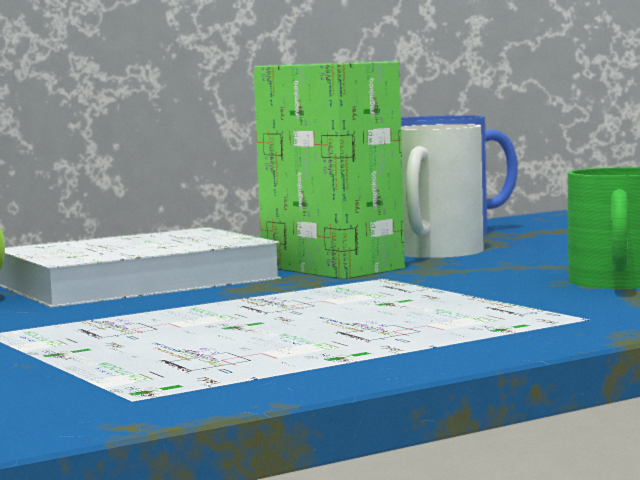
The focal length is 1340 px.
(1) From where this photo was taken, how far away is the book near (136, 265) in centimetres?
Solution: 93.1
(2) Tell me the distance from the camera to the box near (331, 167). I need it in centimetres.
Solution: 97.2
(3) The mug near (442, 190) and pixel (466, 314): which one is nearer to the camera?
Solution: pixel (466, 314)
(4) Give the depth of pixel (440, 138) relative to the camera. I need it in centimetres.
Solution: 105.6
(5) What's the spatial distance between pixel (587, 434) and pixel (595, 237) in centimetres?
Solution: 217.2
(6) Work out how far pixel (73, 257) is from the camera's viewpoint. I need it in centimetres.
Solution: 94.1
(7) Distance of pixel (595, 237) from the lens in centimetres?
Solution: 89.9
